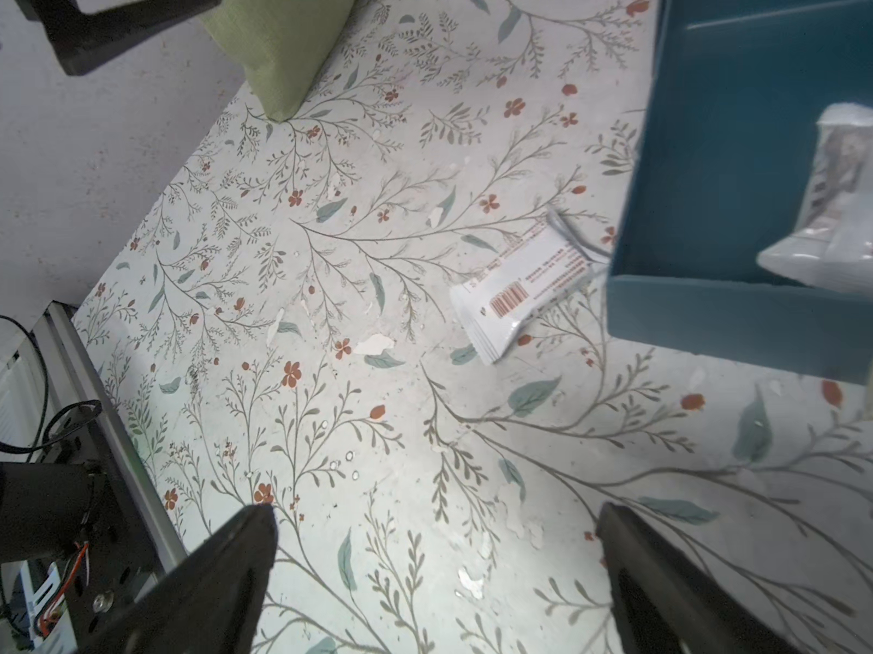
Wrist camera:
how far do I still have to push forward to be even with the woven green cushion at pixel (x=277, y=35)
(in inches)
Measured along the approach axis, the fingertips are short of the woven green cushion at pixel (x=277, y=35) by 14.3 in.
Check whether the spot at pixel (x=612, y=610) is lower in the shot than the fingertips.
Yes.
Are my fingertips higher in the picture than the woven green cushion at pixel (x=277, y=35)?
No.
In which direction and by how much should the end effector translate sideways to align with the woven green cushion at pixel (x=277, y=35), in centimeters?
The left/right displacement of the woven green cushion at pixel (x=277, y=35) relative to the tool tip is 15.4 cm to the left.
